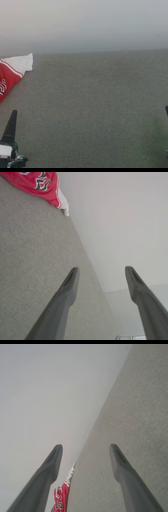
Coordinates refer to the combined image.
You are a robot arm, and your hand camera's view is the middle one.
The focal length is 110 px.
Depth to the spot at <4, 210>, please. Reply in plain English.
I'd say 17.5 centimeters.
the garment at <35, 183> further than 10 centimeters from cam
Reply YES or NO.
YES
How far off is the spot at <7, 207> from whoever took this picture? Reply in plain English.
Estimated at 18.0 centimeters.
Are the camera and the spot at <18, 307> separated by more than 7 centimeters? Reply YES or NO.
YES
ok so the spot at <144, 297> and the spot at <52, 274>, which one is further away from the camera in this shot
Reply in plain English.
The farther one is the spot at <52, 274>.
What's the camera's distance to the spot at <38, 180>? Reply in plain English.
Somewhere near 20.0 centimeters.
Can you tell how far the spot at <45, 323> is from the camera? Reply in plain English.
Estimated at 6.1 centimeters.
